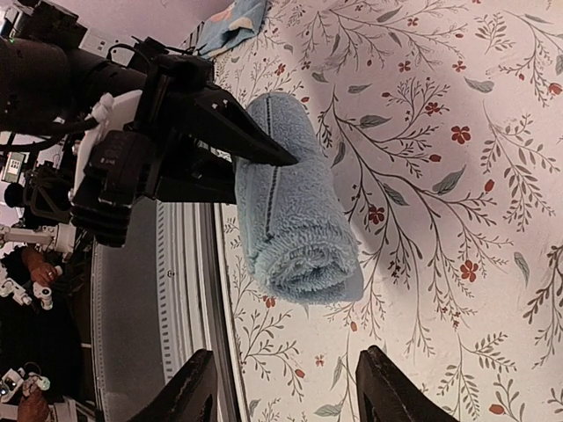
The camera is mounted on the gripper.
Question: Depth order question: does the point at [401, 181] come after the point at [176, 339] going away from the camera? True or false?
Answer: False

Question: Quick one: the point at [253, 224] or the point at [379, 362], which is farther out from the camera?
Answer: The point at [253, 224]

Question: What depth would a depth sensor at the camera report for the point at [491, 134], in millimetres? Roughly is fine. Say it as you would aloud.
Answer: One hundred eighty-five millimetres

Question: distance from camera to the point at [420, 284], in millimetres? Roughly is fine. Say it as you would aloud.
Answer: One hundred ninety-eight millimetres

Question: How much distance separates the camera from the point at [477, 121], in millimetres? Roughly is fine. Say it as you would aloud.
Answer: One hundred ninety-four millimetres

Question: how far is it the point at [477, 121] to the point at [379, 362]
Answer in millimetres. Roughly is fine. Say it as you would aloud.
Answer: Two hundred four millimetres

